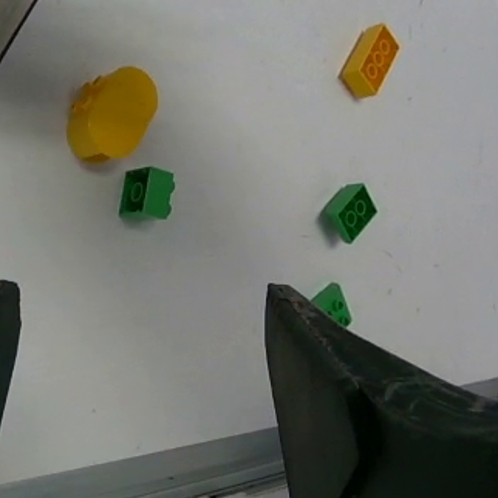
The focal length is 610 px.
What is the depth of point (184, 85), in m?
0.452
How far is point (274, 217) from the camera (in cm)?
50.0
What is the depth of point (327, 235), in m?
0.536
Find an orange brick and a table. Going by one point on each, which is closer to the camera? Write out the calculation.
Orange brick: at (370, 59), depth ≈ 54.7 cm
Table: at (144, 486), depth ≈ 42.3 cm
Compare the depths: 42.3 < 54.7
Answer: table
